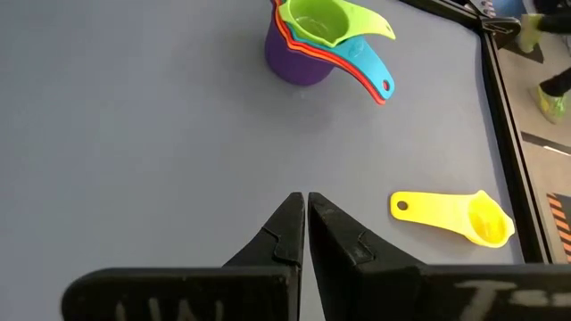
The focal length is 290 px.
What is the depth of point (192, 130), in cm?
25.9
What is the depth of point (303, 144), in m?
0.289
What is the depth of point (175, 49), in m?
0.287
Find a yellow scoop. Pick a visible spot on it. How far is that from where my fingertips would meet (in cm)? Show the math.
Where the fingertips would meet: pixel (312, 209), depth ≈ 10.9 cm
Yellow scoop: pixel (468, 214), depth ≈ 29.7 cm
Forward = object depth - fingertip depth = 29.7 - 10.9 = 18.8 cm
Right of the fingertips ≈ 17.9 cm
Down from the fingertips ≈ 3.8 cm
Distance = √(forward² + right² + down²) = √(18.8² + 17.9² + 3.8²) = 26.2 cm
